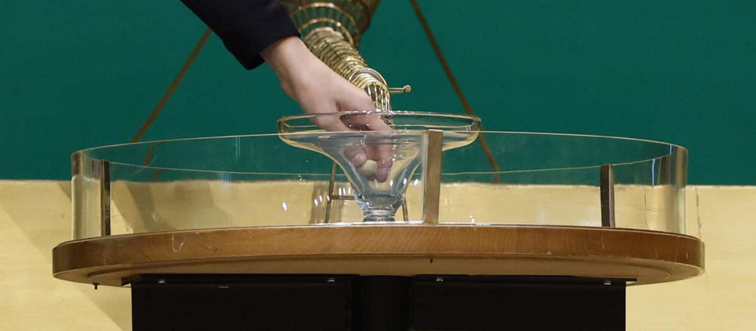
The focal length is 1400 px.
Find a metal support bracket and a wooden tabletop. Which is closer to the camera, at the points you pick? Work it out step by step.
Metal support bracket: pixel (607, 197), depth ≈ 157.1 cm
Wooden tabletop: pixel (389, 251), depth ≈ 129.9 cm
Comparison: 129.9 < 157.1
Closer: wooden tabletop
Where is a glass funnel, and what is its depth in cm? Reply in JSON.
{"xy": [377, 149], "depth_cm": 143.2}
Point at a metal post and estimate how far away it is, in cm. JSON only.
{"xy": [432, 177], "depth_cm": 137.8}
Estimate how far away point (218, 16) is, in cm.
149.3
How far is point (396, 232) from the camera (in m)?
1.300
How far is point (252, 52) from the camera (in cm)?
149.3
